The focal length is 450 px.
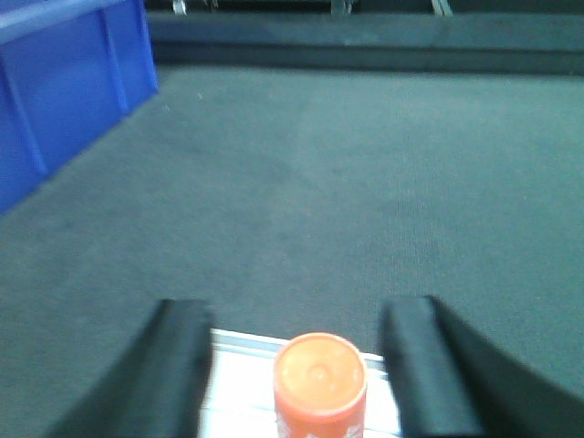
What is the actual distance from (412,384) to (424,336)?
0.039 feet

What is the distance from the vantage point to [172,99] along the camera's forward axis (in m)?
0.73

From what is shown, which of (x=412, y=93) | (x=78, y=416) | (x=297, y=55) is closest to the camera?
(x=78, y=416)

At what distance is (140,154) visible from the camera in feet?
1.87

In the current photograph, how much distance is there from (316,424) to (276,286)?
17.9cm

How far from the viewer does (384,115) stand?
0.66 m

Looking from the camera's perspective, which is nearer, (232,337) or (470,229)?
(232,337)

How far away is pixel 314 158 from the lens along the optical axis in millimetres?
553

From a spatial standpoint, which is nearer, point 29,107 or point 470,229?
point 470,229

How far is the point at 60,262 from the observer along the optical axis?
395 millimetres

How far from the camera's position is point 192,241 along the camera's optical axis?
418 millimetres

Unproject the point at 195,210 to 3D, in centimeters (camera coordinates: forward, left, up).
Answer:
(46.2, 9.9, -0.6)

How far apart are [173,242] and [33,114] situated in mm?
223

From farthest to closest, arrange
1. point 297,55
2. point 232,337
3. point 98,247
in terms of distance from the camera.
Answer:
point 297,55 > point 98,247 > point 232,337

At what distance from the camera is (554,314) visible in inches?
13.16

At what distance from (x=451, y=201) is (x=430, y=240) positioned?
0.07 m

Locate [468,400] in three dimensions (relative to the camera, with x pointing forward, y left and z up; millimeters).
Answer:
(72, -28, -31)

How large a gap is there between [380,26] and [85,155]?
536mm

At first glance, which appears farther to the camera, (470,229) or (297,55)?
(297,55)

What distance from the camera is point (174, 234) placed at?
1.399 feet

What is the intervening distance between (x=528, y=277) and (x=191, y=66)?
0.73m

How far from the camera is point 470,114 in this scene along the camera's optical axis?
653 millimetres

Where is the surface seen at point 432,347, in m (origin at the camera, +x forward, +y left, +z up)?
(0.085, -0.026, -0.027)
